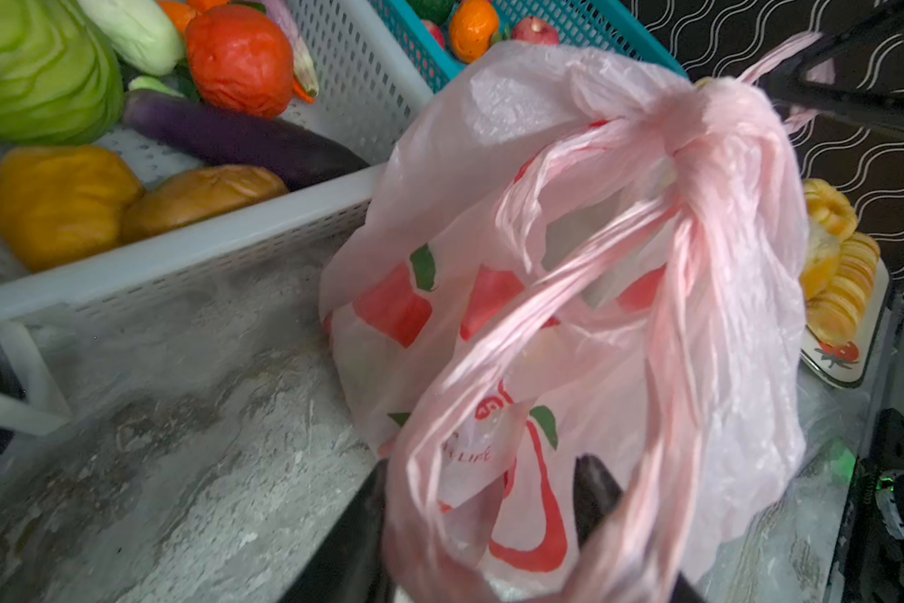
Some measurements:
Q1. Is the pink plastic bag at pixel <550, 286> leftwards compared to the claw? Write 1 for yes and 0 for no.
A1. 0

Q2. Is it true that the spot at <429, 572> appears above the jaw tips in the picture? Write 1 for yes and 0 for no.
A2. 0

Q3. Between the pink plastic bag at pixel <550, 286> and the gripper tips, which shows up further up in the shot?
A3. the pink plastic bag at pixel <550, 286>

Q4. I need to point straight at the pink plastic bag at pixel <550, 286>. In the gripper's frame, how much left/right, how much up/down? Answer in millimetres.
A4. right by 15, up by 37

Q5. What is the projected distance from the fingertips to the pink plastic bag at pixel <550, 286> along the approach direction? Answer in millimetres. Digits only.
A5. 22

